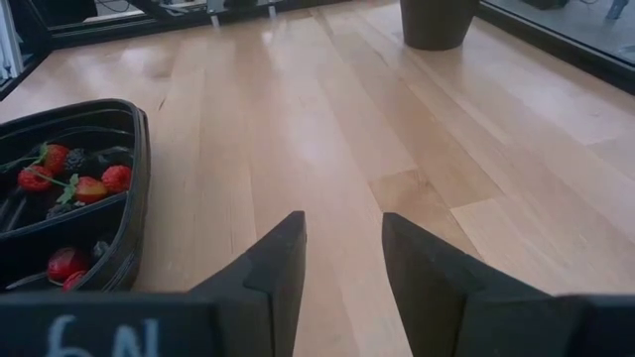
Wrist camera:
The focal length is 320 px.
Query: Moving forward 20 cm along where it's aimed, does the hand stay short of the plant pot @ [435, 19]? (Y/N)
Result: Y
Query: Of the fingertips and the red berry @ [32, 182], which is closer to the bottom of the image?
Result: the fingertips
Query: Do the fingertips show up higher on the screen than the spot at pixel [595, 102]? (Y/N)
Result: N
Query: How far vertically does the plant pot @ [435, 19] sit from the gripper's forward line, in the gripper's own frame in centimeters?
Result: up: 10.1
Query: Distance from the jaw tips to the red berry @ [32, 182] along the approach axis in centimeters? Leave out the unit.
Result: 15.9
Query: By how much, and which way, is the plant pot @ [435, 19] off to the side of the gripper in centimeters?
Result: right: 13.4
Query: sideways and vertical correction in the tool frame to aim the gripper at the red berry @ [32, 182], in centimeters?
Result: left: 25.7, then down: 4.4
